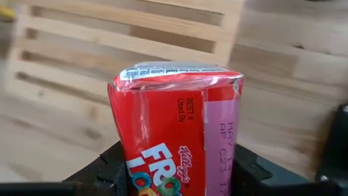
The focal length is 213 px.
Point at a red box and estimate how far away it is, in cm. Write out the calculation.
Pixel: (173, 147)
Opposite edges: (120, 140), (234, 140)
Span in pixels = 234 - 120 = 114 px
True span ~ 3.8 cm
Distance from the camera = focal length * true span / span in pixels = 213 * 3.8 / 114 = 7.1 cm
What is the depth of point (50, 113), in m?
0.45
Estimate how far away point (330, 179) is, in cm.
31.3
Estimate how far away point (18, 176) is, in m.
0.48
